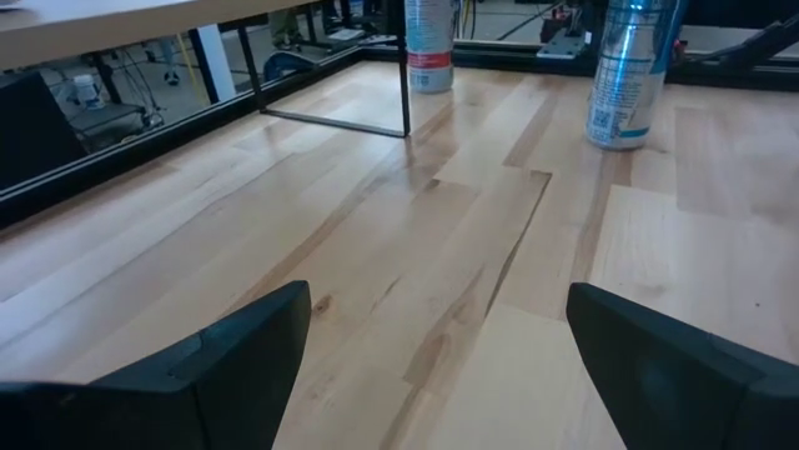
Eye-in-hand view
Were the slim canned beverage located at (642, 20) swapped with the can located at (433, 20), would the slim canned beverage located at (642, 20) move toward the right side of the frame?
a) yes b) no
b
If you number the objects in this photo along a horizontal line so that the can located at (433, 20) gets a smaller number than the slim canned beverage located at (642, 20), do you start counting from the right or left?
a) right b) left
b
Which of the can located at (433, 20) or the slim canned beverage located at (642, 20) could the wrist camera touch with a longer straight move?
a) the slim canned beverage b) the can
b
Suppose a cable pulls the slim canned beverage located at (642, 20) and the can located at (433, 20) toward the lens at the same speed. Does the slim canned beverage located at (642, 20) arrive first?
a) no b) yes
b
